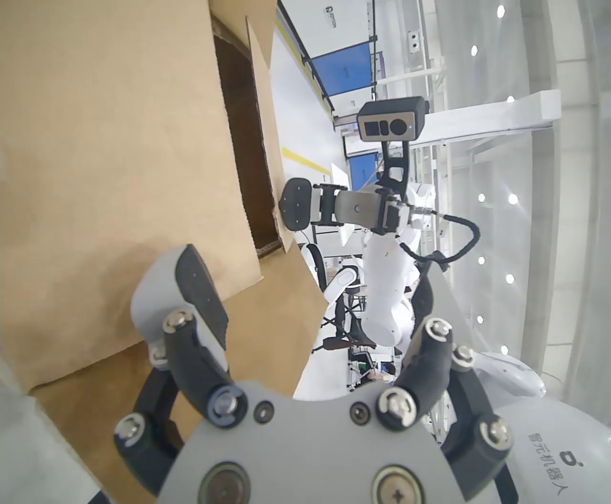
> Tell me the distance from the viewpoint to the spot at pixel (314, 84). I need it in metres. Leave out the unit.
3.84
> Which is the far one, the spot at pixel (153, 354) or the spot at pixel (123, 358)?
spot at pixel (123, 358)
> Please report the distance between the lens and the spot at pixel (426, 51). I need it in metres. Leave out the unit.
4.34
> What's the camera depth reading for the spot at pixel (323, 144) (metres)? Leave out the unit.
4.18
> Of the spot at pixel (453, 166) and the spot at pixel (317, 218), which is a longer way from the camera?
spot at pixel (453, 166)
